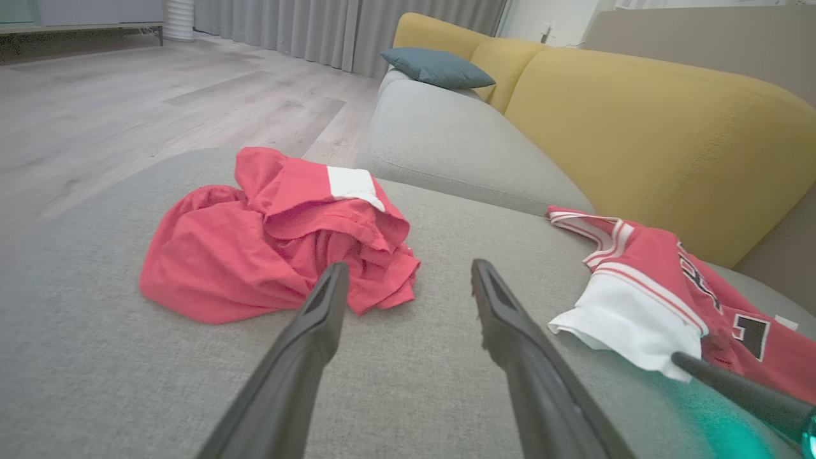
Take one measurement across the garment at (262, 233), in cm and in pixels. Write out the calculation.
Real span ≈ 19.5 cm
Opposite edges: (152, 240), (408, 224)
Span in the image = √((408 - 152)² + (240 - 224)²) = 256 px
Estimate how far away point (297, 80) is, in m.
2.433
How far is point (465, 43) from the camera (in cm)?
246.2
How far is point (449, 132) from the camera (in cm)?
78.0
